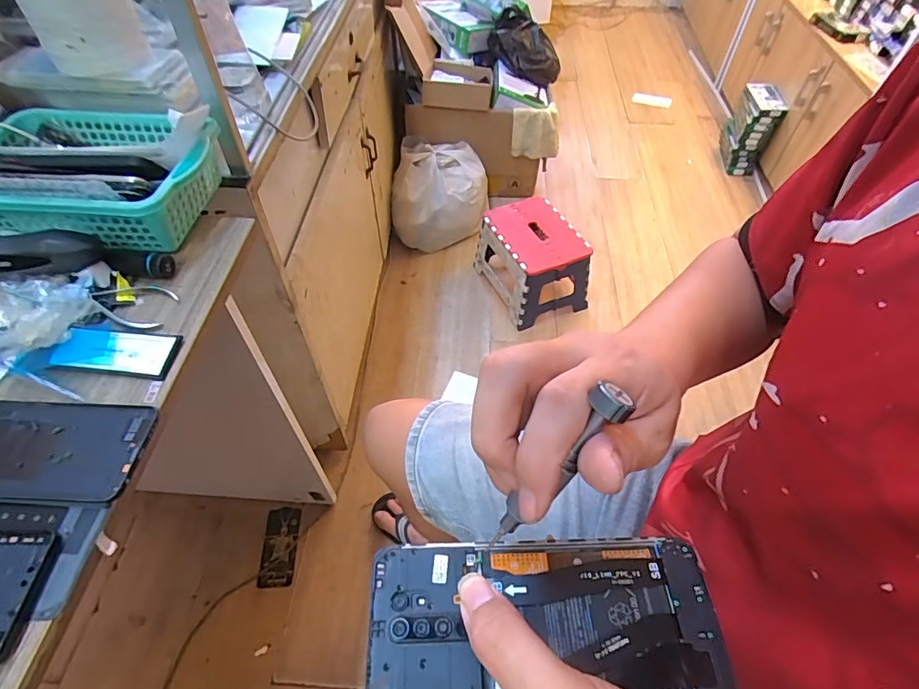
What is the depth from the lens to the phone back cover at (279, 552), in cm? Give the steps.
Edges: (286, 506), (273, 587)
Actual size across the line of sight ≈ 17.4 cm
Size in the image = √((286 − 273)² + (587 − 506)²) = 82 px
Focal length ≈ 490 px
Distance from the camera = focal length × actual size / size in the image = 490 × 17.4 / 82 = 104.0 cm
